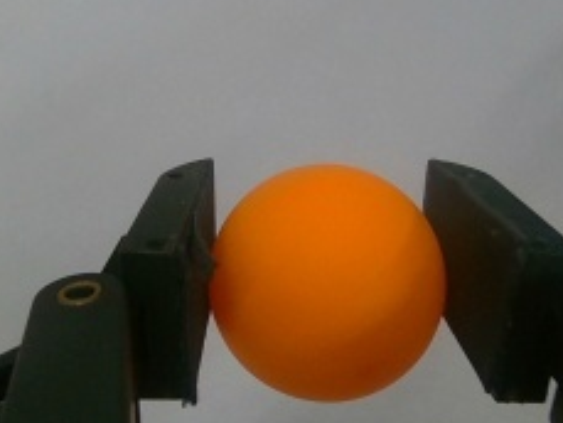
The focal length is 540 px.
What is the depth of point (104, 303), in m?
0.07
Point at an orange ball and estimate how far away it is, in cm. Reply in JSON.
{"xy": [328, 281], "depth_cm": 8.5}
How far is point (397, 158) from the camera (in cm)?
25.4
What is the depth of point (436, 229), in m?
0.10
